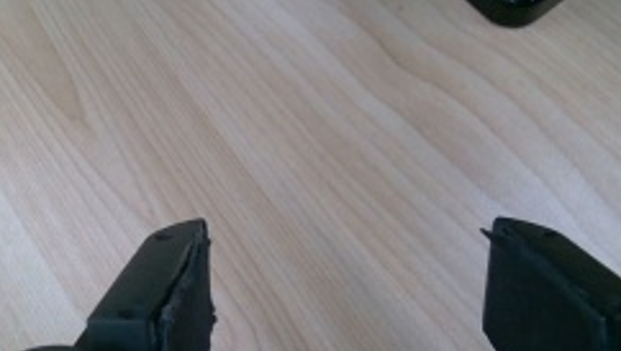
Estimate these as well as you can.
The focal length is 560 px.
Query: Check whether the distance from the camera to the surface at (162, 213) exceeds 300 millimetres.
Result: no
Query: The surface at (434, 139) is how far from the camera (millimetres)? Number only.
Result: 201
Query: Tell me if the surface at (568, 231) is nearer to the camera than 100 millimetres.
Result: no
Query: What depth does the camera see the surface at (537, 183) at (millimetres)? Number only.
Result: 192
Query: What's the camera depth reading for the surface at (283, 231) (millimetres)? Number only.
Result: 191
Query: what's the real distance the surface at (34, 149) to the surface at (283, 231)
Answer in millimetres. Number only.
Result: 101
